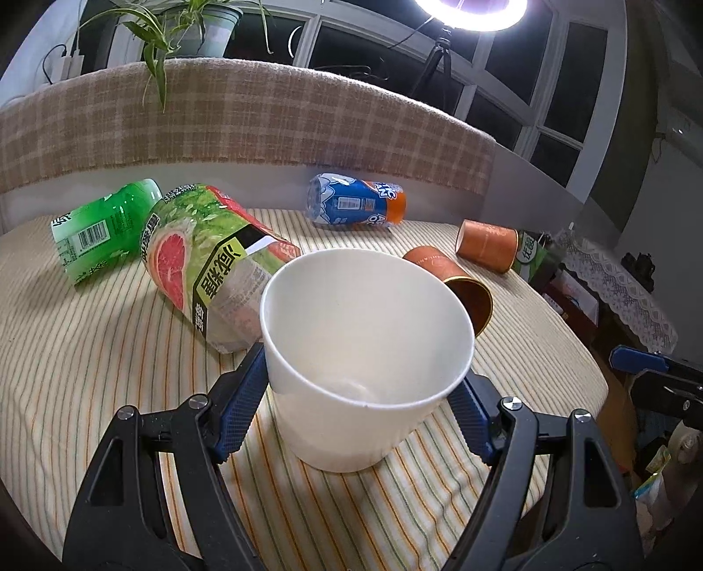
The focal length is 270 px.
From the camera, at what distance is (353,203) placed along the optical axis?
324 mm

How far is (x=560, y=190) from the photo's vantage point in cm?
67.5

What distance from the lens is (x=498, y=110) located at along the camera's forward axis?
1.295m

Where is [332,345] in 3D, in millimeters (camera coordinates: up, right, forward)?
(-36, -10, 144)

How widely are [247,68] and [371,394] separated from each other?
35.4 cm

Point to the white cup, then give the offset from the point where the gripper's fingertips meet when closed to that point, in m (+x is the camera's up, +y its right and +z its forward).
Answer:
[365,352], offset (-0.005, 0.008, 0.016)

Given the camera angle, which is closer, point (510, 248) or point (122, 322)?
point (122, 322)

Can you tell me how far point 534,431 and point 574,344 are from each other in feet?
1.157

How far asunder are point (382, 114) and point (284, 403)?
1.255 ft

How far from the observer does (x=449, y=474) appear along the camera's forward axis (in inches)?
5.13

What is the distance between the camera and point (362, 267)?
126mm

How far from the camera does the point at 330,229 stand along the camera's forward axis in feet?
1.135

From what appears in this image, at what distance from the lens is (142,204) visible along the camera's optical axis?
0.181 metres

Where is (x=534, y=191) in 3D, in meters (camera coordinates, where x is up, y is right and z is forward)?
(0.247, 0.515, 0.611)

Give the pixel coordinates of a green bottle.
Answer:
(99, 231)

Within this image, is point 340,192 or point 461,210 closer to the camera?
point 340,192

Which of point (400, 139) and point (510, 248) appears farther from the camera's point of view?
point (400, 139)

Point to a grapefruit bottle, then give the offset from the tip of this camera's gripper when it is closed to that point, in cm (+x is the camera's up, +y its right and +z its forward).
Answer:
(207,264), offset (4.3, -7.4, -0.5)

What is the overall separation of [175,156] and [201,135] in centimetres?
4.3

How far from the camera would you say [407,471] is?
0.130m
